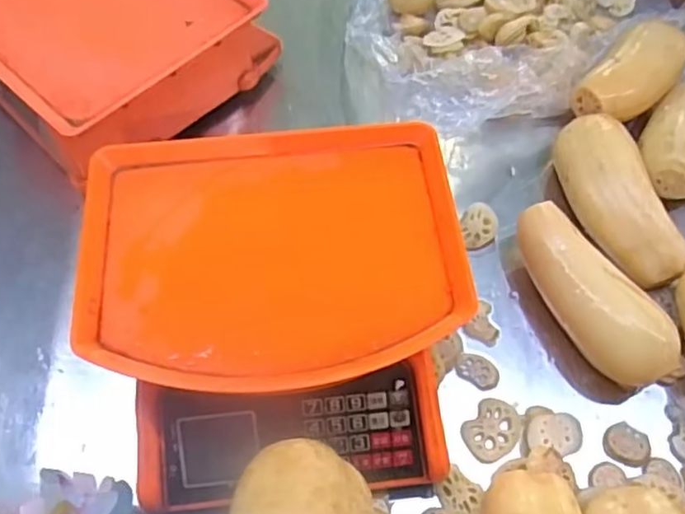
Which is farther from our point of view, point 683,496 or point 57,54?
point 57,54

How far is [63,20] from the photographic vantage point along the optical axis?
2.107 ft

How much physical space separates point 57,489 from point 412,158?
1.266 feet

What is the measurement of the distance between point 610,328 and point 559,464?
120mm

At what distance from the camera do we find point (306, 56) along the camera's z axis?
786 millimetres

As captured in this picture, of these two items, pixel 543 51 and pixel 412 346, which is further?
pixel 543 51

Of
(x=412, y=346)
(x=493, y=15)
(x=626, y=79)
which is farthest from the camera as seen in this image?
(x=493, y=15)

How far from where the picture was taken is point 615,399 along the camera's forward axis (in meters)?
0.585

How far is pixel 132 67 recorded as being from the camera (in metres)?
0.607

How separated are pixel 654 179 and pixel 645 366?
21.5 centimetres

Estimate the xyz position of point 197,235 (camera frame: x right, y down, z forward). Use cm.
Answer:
(-11.6, -1.7, 51.2)

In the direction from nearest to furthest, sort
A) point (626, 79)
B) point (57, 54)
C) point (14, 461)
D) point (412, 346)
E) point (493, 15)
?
point (412, 346)
point (14, 461)
point (57, 54)
point (626, 79)
point (493, 15)

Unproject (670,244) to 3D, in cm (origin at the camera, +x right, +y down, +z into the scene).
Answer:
(30.2, -1.2, 58.8)

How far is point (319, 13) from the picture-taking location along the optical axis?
82.1 cm

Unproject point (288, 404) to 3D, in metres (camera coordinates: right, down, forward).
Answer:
(-0.040, 0.111, 0.483)

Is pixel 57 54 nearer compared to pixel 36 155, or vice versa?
pixel 57 54

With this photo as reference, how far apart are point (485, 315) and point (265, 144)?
25.9 centimetres

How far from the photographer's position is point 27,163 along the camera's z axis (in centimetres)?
69.7

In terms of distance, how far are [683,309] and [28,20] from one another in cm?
68.4

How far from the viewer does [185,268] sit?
49.7 cm

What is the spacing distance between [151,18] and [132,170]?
0.197 metres

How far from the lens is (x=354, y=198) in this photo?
534mm

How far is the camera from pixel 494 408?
55.7cm
